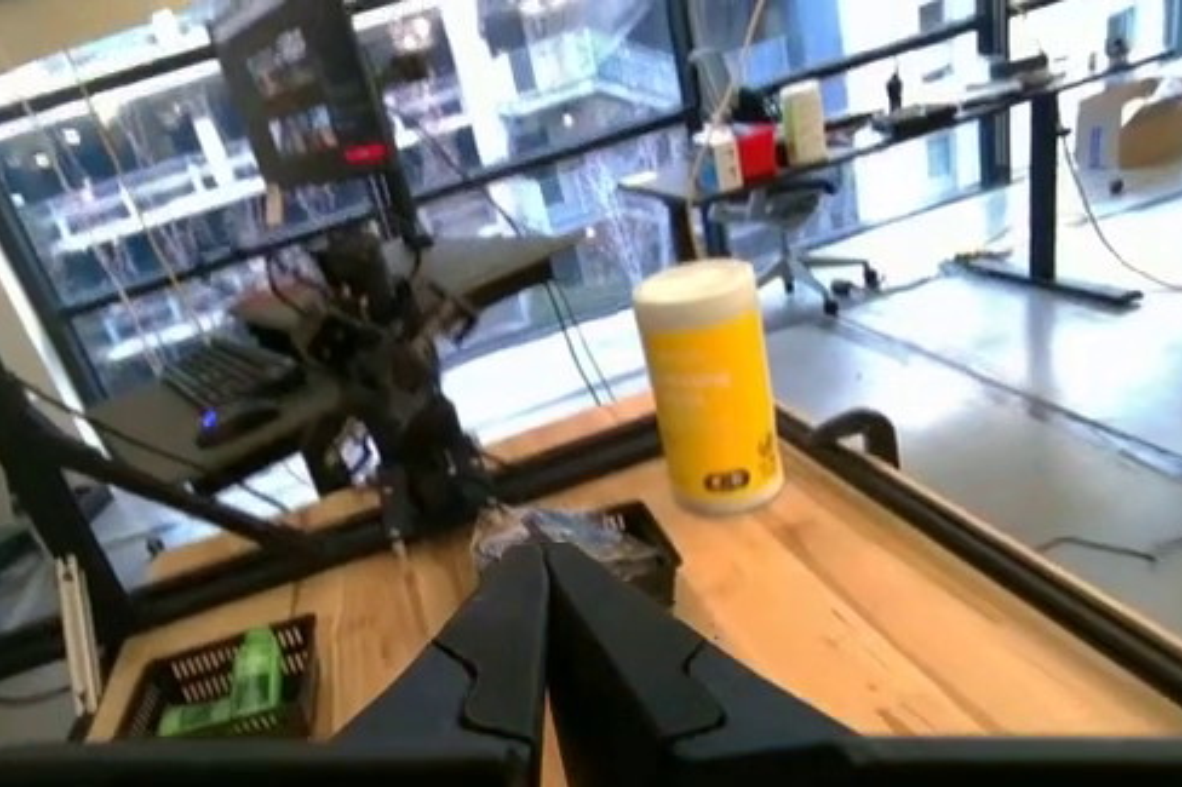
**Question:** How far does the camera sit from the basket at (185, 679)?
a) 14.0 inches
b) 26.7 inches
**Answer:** b)

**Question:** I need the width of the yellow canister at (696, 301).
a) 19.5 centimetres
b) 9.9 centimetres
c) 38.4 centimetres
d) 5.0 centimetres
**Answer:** b)

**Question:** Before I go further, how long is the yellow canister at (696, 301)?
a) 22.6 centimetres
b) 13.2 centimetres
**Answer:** a)

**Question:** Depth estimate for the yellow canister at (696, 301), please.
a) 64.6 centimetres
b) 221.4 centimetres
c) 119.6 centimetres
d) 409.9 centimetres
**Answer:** a)

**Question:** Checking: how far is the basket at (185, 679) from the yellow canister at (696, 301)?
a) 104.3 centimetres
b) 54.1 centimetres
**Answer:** b)

